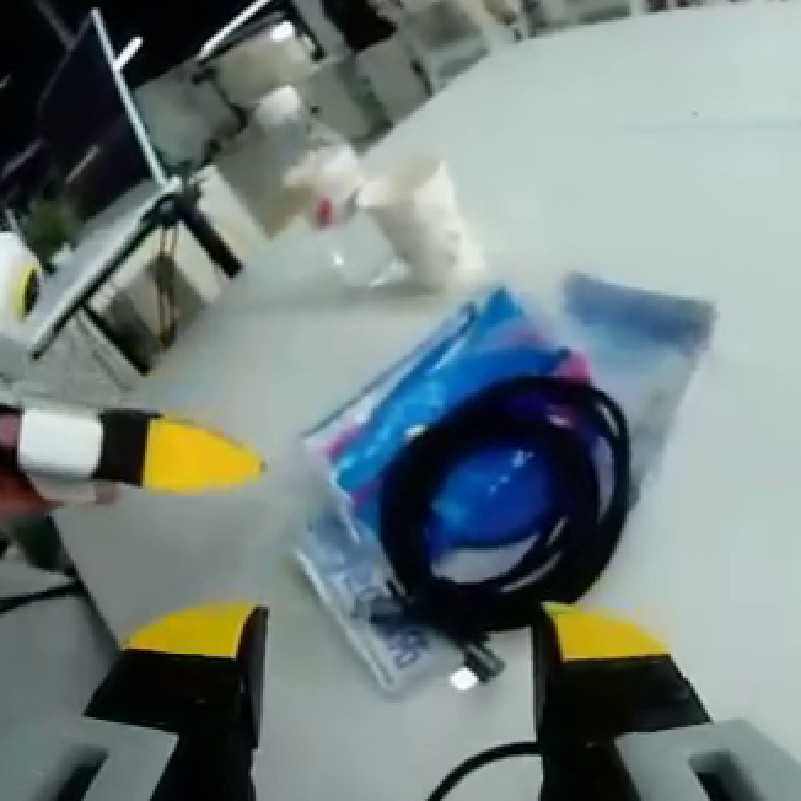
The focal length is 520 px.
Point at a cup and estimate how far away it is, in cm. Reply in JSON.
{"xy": [414, 205], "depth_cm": 32.3}
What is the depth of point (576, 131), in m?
0.470
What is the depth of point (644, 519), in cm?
18.0
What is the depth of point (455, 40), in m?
2.308
